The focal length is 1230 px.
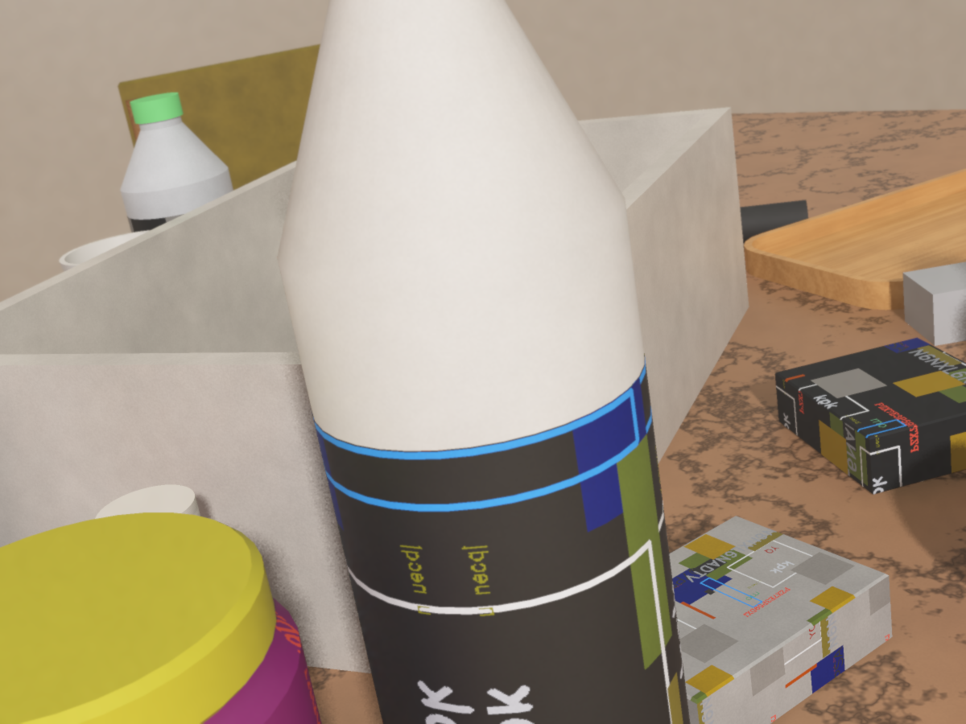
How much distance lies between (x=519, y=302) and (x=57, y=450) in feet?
0.93

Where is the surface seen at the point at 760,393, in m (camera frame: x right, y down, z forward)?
(0.139, 0.016, 0.616)

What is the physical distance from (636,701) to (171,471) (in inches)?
8.81

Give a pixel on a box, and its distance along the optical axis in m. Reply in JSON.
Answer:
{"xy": [881, 413], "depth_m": 0.514}

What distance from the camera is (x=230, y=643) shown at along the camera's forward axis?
22.2 centimetres

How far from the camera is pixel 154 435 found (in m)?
0.44

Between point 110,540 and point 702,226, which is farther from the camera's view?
point 702,226

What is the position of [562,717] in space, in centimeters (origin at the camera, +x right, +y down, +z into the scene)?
(1.7, 7.7, 26.8)

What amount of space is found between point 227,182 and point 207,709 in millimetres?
601

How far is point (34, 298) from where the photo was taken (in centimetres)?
54.9

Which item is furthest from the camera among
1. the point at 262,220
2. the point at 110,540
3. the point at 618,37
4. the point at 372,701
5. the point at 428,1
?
the point at 618,37

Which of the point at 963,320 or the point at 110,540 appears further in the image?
the point at 963,320

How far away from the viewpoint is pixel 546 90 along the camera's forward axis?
24.8cm

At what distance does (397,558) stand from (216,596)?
0.142 ft

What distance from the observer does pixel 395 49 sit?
0.770 ft

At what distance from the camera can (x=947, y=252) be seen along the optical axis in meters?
0.76

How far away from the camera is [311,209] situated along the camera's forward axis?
0.806 ft

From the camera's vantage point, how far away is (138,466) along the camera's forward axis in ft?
1.47
